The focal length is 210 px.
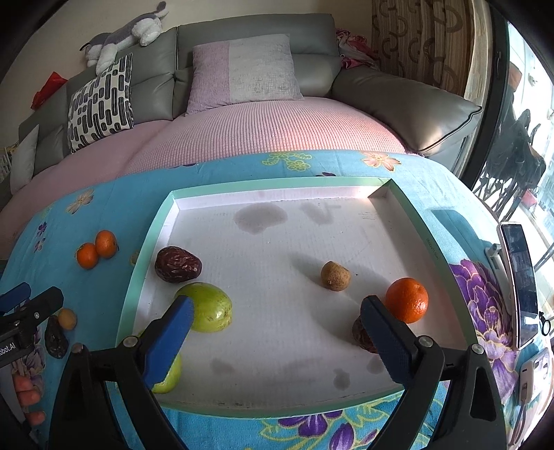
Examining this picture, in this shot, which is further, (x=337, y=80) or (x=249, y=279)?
(x=337, y=80)

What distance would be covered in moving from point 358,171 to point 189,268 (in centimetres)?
28.1

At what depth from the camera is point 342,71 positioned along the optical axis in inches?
27.82

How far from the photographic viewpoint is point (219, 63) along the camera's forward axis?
0.55m

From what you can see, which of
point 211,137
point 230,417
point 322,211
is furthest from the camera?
point 211,137

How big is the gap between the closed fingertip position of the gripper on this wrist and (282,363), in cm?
5.9

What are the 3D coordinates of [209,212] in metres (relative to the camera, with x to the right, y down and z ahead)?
(-0.082, -0.032, 0.253)

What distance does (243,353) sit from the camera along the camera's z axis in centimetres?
14.5

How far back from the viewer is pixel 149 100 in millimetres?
668

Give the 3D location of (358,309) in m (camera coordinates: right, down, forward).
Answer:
(0.071, 0.061, 0.165)

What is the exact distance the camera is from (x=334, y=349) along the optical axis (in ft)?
0.47

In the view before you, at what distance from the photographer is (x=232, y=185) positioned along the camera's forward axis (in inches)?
9.67

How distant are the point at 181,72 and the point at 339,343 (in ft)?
3.55

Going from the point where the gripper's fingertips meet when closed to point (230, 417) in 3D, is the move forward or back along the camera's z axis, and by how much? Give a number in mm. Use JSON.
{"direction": "back", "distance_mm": 37}

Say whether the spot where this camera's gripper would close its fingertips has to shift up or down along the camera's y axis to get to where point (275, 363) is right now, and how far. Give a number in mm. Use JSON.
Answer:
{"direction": "down", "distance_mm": 58}

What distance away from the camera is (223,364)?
0.14 meters

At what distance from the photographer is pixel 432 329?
142 mm

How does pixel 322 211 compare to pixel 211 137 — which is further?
pixel 211 137

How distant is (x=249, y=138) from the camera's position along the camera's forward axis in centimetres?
41.0

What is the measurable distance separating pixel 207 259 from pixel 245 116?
43.2 cm

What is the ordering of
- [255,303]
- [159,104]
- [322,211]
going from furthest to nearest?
[159,104] > [322,211] > [255,303]

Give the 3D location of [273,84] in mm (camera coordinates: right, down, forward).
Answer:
(-9, -515, 575)

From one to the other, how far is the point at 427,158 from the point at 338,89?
51.5 cm

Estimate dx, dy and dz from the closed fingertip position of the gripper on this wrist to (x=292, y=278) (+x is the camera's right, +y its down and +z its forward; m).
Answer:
(0.014, 0.000, 0.060)

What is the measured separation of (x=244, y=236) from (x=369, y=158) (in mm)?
275

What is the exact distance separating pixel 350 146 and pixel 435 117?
27.0cm

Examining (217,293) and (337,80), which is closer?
(217,293)
